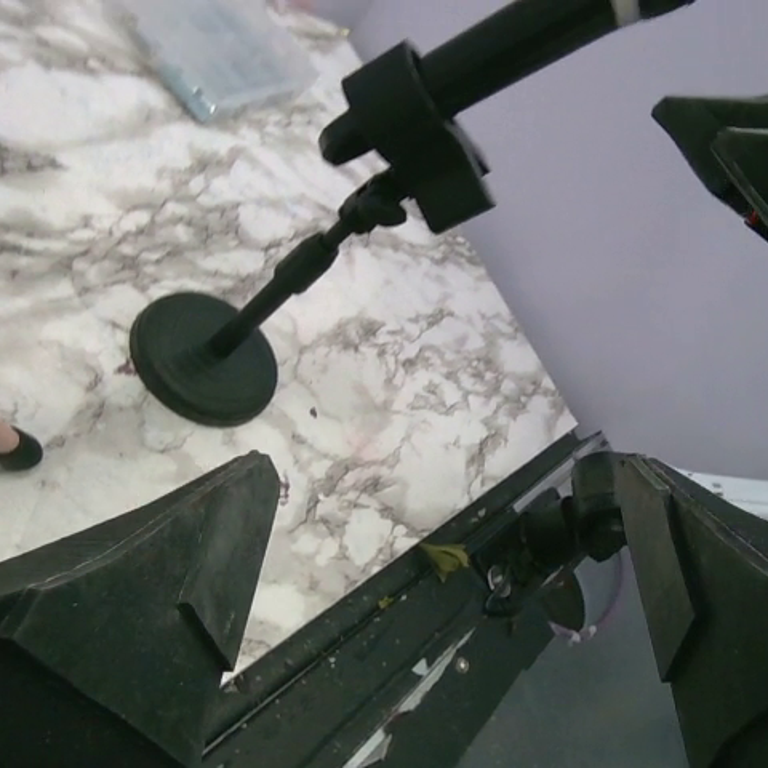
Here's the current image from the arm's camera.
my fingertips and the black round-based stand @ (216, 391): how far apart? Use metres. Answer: about 0.351 m
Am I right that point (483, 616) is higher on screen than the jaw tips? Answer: no
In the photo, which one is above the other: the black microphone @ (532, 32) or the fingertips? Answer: the black microphone @ (532, 32)
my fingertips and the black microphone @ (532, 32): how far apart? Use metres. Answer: about 0.242 m
